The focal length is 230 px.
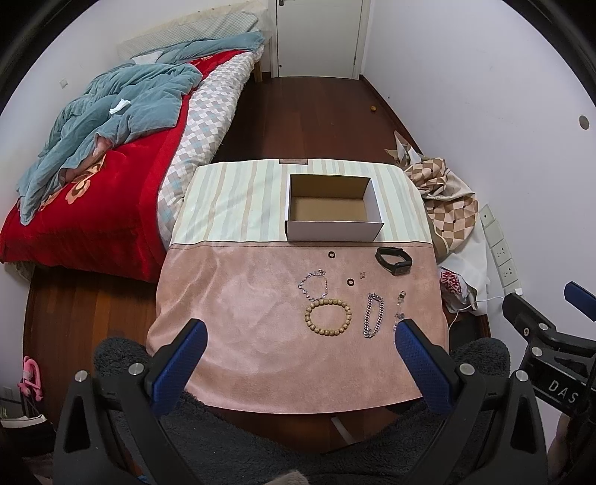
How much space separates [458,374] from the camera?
63mm

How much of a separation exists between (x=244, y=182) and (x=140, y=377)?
1.686ft

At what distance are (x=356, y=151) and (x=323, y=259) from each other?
3.535 ft

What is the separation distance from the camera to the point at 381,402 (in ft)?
1.021

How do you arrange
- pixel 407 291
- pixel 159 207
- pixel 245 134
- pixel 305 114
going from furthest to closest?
pixel 305 114 > pixel 245 134 > pixel 159 207 > pixel 407 291

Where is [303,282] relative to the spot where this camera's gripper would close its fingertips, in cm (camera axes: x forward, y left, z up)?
(28.0, -0.5, -1.8)

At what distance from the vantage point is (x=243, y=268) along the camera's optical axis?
16.49 inches

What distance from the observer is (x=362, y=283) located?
41.2 centimetres

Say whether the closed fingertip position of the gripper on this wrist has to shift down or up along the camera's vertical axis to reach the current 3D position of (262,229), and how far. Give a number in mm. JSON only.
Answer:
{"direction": "up", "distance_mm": 83}

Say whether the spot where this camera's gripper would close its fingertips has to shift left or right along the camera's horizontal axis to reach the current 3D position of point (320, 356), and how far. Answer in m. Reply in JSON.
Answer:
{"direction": "right", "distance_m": 0.035}

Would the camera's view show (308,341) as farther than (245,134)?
No

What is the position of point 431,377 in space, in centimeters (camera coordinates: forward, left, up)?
(7.3, -5.4, -5.1)

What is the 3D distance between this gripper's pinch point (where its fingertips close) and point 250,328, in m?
0.270

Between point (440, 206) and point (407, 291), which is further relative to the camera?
point (440, 206)

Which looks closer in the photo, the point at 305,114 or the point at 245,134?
the point at 245,134

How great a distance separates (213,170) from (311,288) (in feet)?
1.304

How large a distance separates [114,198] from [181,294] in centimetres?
34.7

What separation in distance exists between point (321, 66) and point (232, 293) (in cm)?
241.5

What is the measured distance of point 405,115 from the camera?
1.260 m

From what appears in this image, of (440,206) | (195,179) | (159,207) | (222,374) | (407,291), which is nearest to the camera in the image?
(222,374)

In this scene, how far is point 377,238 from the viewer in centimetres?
45.7

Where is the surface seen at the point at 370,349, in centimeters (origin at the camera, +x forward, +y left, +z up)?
(35.6, -12.0, -16.6)

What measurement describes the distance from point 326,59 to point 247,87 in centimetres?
84.9

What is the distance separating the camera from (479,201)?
2.479 feet

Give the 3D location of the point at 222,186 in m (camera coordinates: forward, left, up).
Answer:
(0.512, 0.188, 0.161)

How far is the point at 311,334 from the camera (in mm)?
368

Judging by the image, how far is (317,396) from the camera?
320 mm
